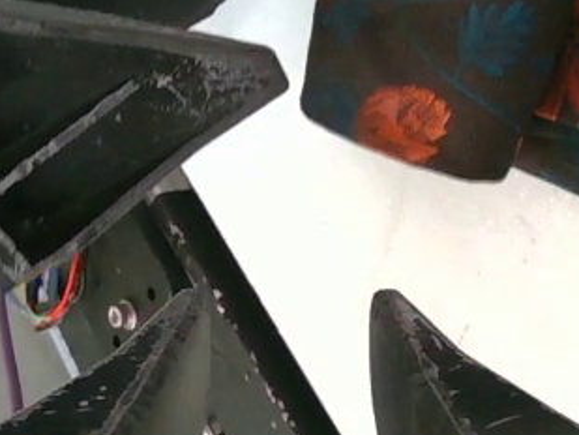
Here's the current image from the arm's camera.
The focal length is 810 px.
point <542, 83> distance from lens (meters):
0.189
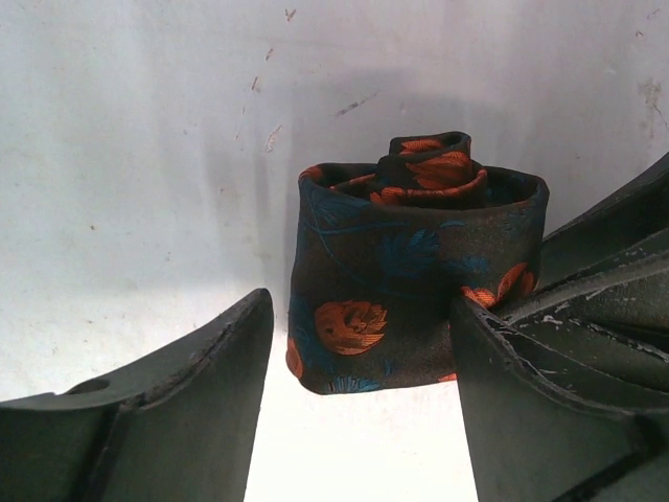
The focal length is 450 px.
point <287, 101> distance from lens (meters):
0.166
